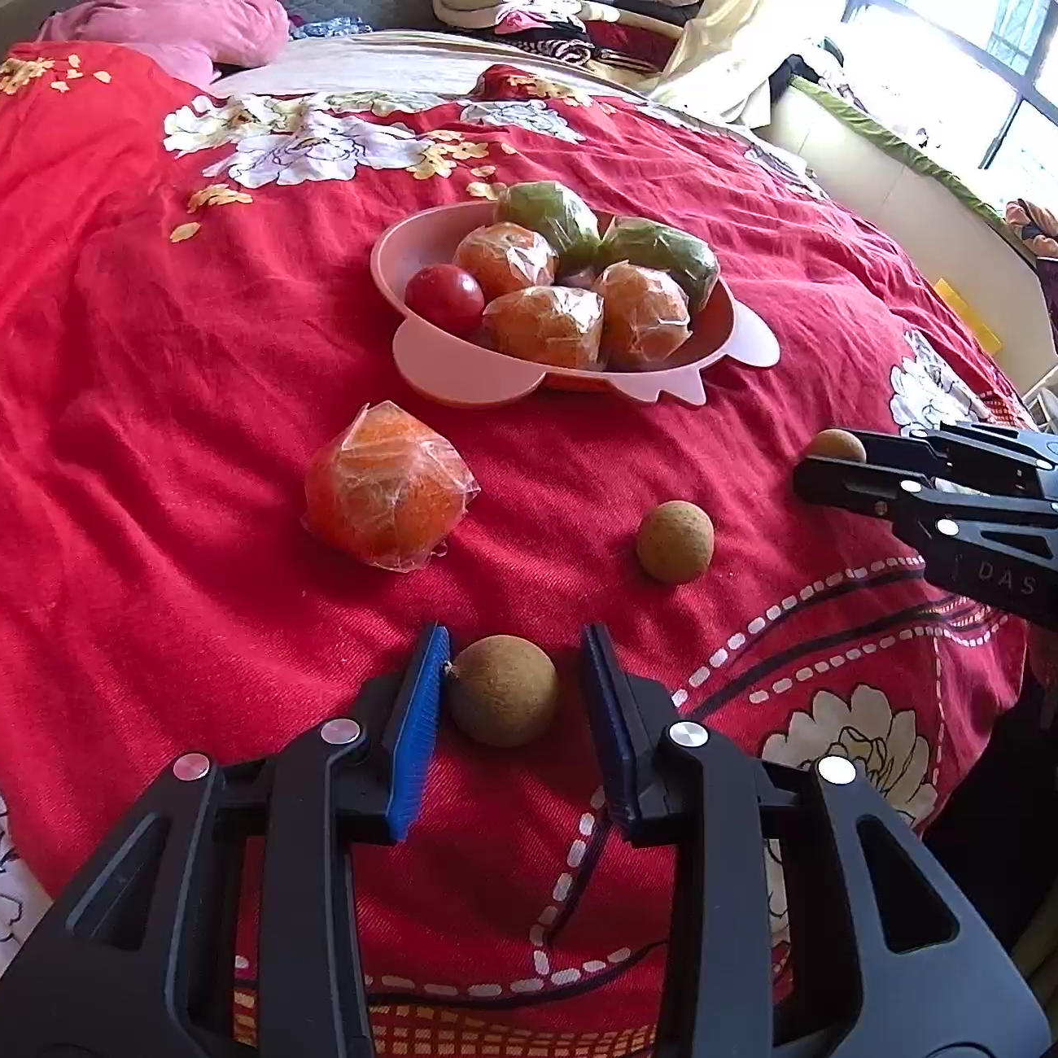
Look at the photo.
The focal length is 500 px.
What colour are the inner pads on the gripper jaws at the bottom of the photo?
Blue
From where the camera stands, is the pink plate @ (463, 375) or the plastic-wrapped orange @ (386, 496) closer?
plastic-wrapped orange
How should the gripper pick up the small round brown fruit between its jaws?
Close the jaws slowly and evenly on both sides, using light pressure so the fruit isn't crushed and doesn't roll away.
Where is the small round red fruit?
It is in the pink dish, next to the plastic-wrapped orange fruits.
